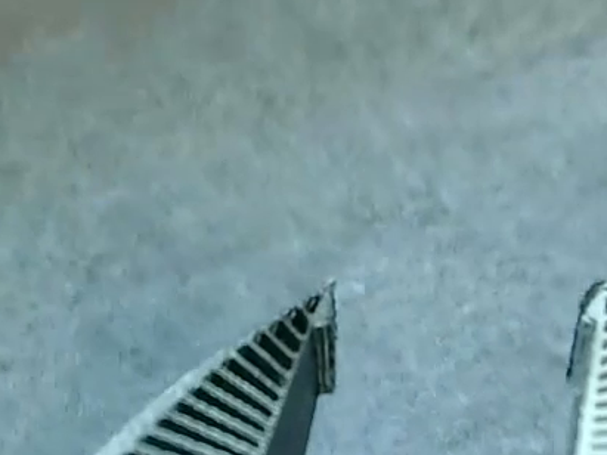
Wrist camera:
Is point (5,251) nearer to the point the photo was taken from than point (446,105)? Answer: no
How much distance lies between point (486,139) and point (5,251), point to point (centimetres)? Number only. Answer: 24.3
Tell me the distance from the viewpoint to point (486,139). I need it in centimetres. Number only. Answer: 27.3
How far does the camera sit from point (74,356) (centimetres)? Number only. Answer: 31.1
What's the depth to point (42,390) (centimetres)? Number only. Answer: 31.1
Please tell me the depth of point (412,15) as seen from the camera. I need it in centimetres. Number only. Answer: 31.2
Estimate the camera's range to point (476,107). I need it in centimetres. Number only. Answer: 28.0
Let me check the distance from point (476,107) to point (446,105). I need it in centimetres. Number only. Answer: 1.3
